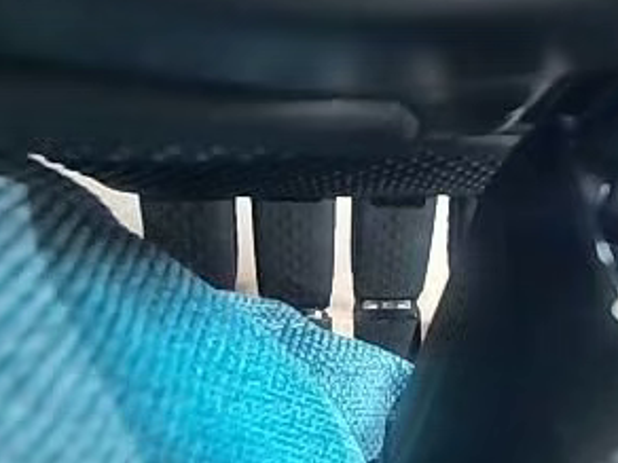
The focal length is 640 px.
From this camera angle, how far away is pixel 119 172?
0.084 metres

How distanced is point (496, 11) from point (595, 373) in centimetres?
3.5

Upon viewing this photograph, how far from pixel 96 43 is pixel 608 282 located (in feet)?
0.172

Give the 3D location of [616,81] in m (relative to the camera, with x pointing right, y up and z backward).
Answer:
(0.032, 0.015, -0.064)

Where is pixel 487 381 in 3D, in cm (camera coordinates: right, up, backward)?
(2.0, -1.7, -6.9)

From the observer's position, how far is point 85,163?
0.078 metres

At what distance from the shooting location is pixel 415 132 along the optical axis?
0.236 feet

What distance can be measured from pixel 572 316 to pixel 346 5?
0.119ft

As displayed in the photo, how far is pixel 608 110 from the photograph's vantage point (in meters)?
0.066

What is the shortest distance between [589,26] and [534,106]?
1.2cm

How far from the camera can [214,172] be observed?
0.089 meters

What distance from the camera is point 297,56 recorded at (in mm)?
61

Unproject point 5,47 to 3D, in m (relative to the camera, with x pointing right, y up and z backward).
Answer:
(-0.027, 0.016, -0.061)

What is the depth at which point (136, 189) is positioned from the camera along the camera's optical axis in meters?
0.092

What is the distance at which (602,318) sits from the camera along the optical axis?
58 millimetres

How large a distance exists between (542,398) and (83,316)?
0.160 feet

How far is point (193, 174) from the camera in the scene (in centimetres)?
9.0
